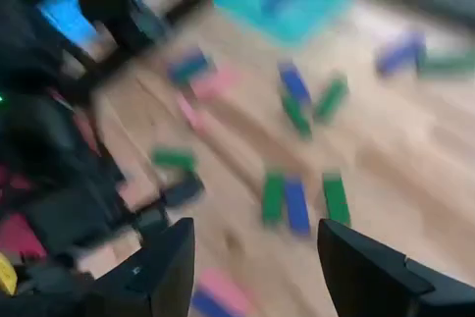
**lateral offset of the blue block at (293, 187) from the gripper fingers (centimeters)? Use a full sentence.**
The off-center distance of the blue block at (293, 187) from the gripper centerline is 6.7 centimeters to the right.

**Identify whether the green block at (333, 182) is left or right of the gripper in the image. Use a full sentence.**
For alignment with the green block at (333, 182), the direction of travel is right.

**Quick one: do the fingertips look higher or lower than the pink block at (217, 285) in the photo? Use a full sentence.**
In the photo, the fingertips appear higher than the pink block at (217, 285).

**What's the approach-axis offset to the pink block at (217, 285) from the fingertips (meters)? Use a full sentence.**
Looking down the gripper's axis, the fingertips are behind the pink block at (217, 285) by 0.241 meters.

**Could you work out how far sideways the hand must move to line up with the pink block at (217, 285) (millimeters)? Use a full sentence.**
I need to move sideways to line up with the pink block at (217, 285), and the move is 35 millimeters to the left.

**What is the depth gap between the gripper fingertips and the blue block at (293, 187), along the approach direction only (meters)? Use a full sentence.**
Ignoring sideways offset, the blue block at (293, 187) is ahead of the fingertips along the gripper's axis by 0.305 meters.

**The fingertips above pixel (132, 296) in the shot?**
Yes.

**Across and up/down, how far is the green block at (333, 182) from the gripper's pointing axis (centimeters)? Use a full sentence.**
In gripper coordinates, pointing the fingers straight at the green block at (333, 182) calls for a shift of 11.7 centimeters to the right and 9.8 centimeters down.

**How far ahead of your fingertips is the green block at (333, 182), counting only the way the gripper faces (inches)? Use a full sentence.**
The axial distance from the jaws to the green block at (333, 182) is 11.7 inches.

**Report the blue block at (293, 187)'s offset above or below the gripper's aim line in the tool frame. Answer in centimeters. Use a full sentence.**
For the arm to point straight at the blue block at (293, 187), its up/down shift in the gripper frame is 11.0 centimeters down.

